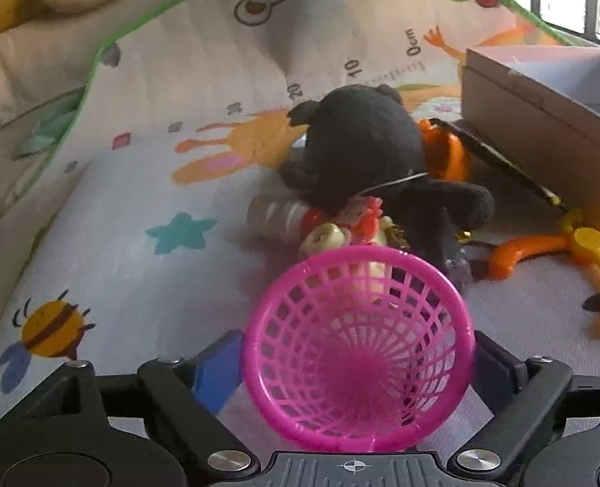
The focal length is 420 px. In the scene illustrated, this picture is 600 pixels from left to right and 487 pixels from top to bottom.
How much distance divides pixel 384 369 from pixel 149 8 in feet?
3.97

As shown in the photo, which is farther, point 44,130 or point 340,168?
point 44,130

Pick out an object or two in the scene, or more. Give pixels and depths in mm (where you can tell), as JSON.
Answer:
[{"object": "pink toy net", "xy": [357, 349]}, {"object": "orange-and-yellow toy", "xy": [578, 258], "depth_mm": 198}, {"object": "small doll", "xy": [352, 225], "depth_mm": 201}, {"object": "black plush toy", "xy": [368, 150], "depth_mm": 219}]

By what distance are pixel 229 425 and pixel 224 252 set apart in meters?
0.11

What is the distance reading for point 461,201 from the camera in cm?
18.7

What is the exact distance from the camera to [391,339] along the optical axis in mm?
141

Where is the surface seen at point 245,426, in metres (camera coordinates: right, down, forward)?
(-0.023, 0.072, 0.156)

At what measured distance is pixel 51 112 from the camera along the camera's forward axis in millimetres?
737

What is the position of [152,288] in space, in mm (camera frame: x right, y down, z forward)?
(-83, 25, 227)

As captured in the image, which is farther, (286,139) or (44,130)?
(44,130)

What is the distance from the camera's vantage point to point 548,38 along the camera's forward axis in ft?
1.82

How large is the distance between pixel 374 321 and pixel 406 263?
0.02 m

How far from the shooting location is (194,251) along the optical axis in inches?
9.92

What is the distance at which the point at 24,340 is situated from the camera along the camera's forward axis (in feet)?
0.66

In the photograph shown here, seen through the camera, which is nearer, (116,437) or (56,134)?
(116,437)

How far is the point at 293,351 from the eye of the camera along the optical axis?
0.469ft

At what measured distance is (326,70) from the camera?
64.4 centimetres

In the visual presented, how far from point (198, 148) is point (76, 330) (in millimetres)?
217
